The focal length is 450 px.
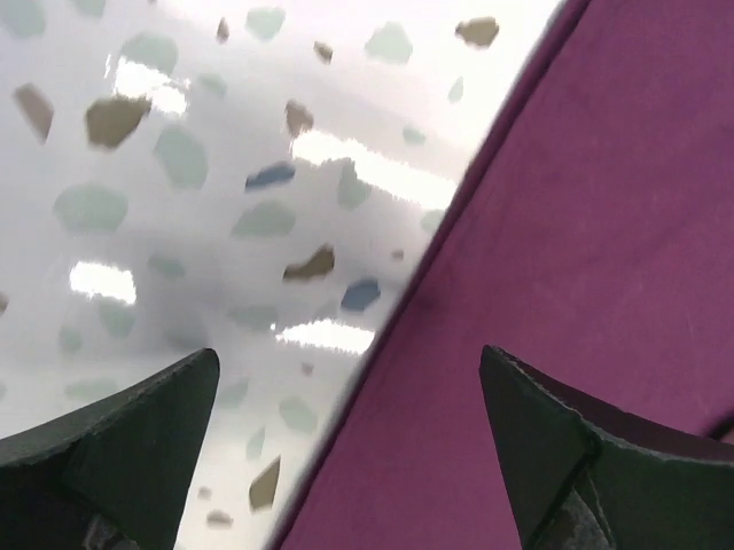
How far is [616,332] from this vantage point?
20.7cm

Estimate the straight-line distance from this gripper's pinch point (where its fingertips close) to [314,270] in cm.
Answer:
3.2

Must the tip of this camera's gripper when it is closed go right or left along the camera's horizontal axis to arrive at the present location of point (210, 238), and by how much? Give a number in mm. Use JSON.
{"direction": "left", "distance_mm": 46}

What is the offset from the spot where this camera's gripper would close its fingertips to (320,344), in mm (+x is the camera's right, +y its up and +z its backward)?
(-12, 0, -21)

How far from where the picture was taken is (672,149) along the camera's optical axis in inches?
7.17

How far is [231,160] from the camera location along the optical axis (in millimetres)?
140

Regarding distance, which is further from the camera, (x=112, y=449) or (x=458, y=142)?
(x=458, y=142)

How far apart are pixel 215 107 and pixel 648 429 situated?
13.7cm

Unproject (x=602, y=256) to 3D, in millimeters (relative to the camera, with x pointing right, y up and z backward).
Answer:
(98, 10, -190)

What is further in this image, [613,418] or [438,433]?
[438,433]

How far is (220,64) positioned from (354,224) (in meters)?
0.064

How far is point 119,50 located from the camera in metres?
0.123

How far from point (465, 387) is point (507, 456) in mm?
72

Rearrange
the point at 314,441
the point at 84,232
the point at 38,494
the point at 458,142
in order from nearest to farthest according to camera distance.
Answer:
1. the point at 38,494
2. the point at 84,232
3. the point at 458,142
4. the point at 314,441

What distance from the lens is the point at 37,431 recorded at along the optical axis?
83mm

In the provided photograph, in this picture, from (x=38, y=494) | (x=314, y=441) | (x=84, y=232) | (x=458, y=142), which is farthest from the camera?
(x=314, y=441)

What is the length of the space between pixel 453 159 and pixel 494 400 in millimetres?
83

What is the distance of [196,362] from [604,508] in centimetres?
10.6

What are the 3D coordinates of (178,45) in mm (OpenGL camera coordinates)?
(-56, 67, -126)

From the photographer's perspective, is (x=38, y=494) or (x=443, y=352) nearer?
(x=38, y=494)

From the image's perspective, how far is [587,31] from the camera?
0.513 feet

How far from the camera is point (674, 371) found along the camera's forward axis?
0.227 m

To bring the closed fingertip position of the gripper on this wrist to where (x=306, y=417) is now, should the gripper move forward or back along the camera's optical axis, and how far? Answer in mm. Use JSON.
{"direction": "forward", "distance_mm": 30}

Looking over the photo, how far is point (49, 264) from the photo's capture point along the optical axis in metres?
0.136

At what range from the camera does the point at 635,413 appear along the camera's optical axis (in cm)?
22.9

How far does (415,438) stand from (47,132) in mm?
172

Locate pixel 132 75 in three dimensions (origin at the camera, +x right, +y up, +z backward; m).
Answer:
(-0.069, 0.058, -0.126)
